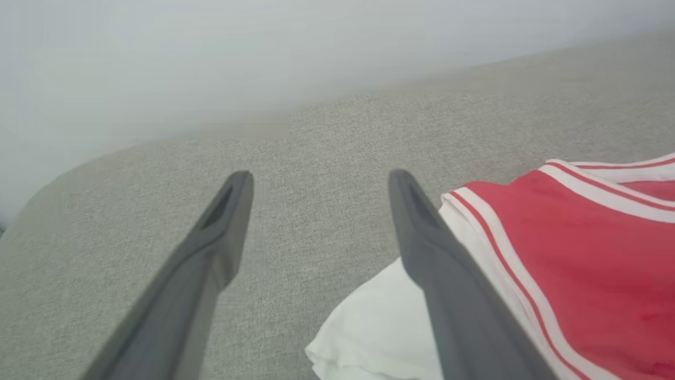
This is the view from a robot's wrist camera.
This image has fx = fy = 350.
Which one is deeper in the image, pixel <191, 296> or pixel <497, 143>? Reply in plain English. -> The more distant is pixel <497, 143>.
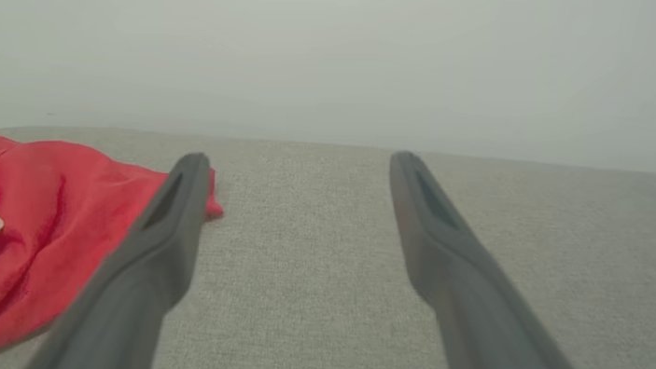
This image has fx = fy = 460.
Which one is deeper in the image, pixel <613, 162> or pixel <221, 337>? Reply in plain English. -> The more distant is pixel <613, 162>.
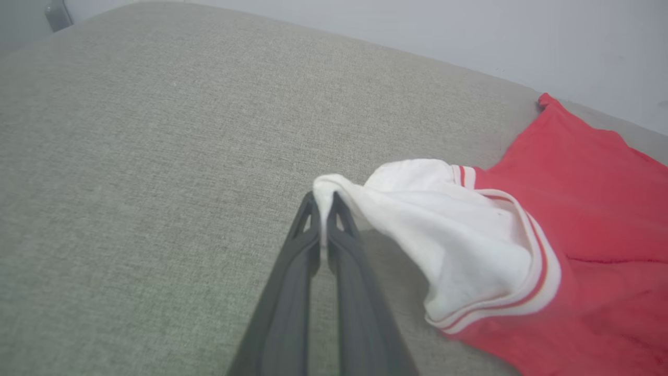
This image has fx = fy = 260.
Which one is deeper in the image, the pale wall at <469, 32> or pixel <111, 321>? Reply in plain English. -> The more distant is the pale wall at <469, 32>.
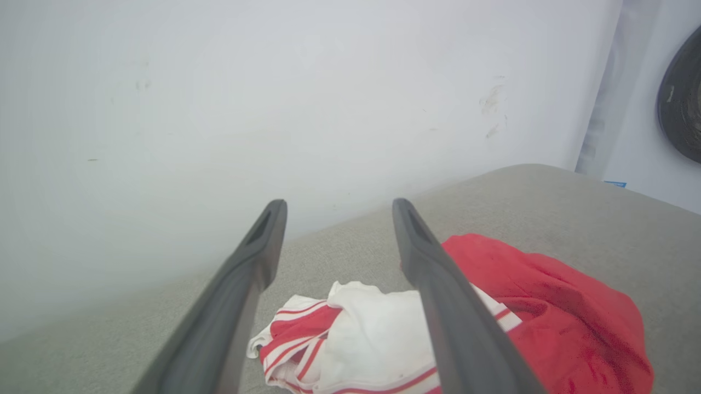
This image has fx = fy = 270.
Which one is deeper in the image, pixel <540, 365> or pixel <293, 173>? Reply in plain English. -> The more distant is pixel <293, 173>.
